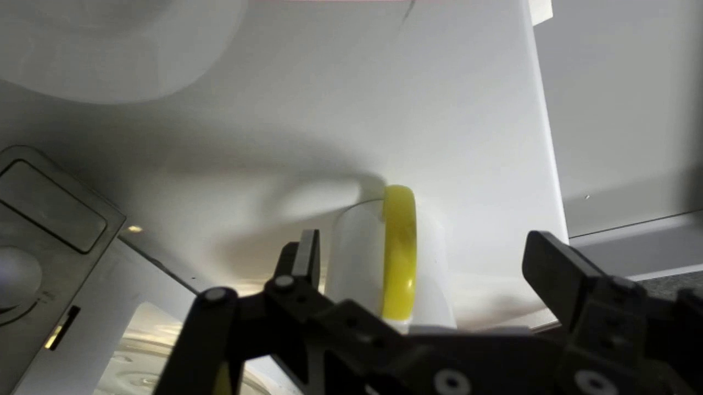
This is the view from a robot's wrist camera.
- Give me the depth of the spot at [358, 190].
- 24.4 centimeters
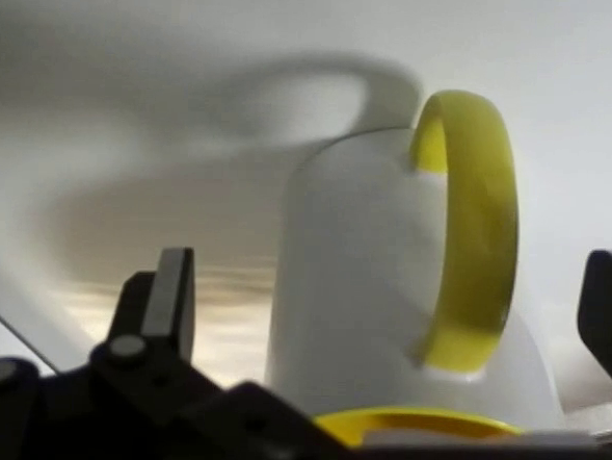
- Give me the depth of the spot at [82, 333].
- 33.7 centimeters
